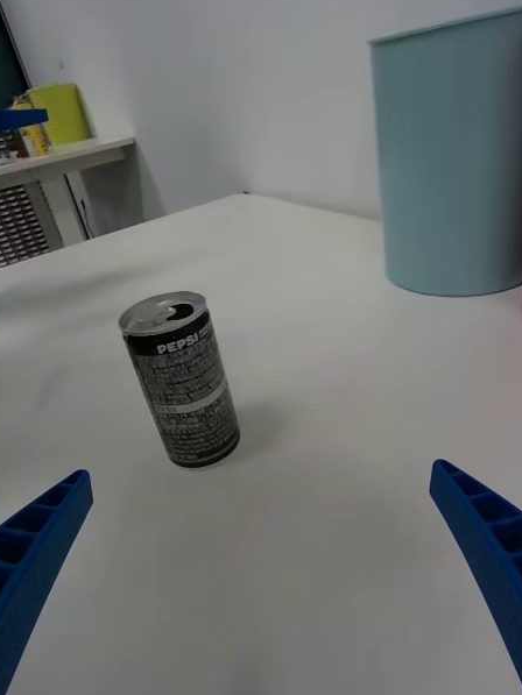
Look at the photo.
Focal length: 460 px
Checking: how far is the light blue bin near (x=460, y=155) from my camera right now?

approx. 0.375 metres

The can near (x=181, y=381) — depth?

approx. 0.259 metres

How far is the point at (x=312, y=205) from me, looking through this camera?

approx. 0.835 metres

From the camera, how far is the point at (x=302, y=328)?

approx. 0.436 metres

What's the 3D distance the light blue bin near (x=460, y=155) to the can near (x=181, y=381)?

approx. 0.298 metres

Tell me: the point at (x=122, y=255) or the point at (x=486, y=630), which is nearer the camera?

the point at (x=486, y=630)

